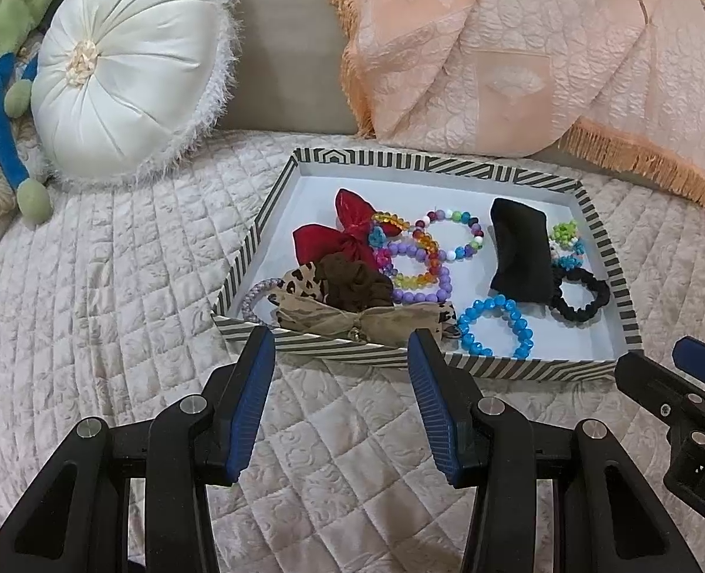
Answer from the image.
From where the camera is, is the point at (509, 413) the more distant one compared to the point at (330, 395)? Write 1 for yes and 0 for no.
0

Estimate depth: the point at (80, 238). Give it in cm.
35.2

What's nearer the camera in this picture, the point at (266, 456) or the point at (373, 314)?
point at (266, 456)

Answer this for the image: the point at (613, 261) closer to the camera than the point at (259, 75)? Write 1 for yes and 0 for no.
1

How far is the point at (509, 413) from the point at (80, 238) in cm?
47.0

